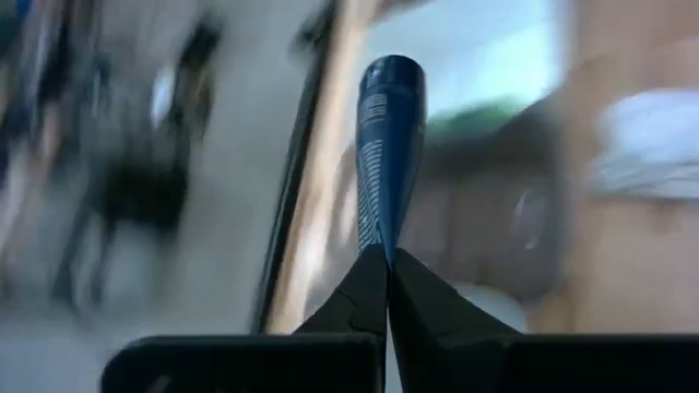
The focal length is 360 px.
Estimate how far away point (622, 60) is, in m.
0.296
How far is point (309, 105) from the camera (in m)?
0.528
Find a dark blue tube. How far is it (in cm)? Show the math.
Pixel: (384, 153)
Endpoints: (356, 161), (417, 165)
Span in the image = √((417 − 356)² + (165 − 161)²) = 61 px
Real span ≈ 2.0 cm
Distance = focal length × real span ÷ span in the image = 360 × 2.0 ÷ 61 = 11.8 cm
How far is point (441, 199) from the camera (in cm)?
36.1
